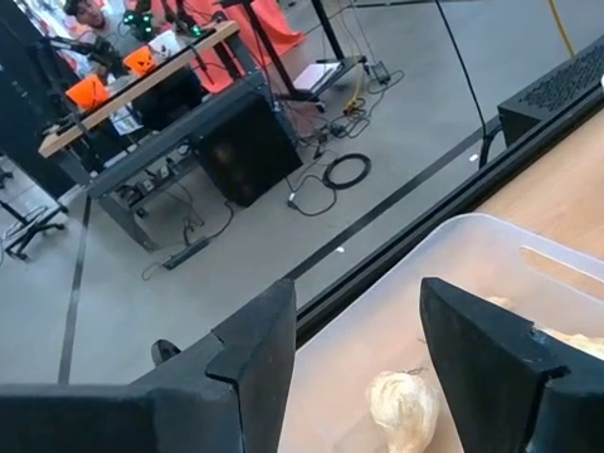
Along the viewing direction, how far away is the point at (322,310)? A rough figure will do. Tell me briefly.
It's 0.4 meters away.
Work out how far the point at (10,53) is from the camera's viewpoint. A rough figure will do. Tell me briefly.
The point at (10,53) sits about 3.5 meters away.
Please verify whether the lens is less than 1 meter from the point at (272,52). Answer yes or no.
No
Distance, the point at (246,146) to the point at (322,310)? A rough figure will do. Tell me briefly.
2.0 meters
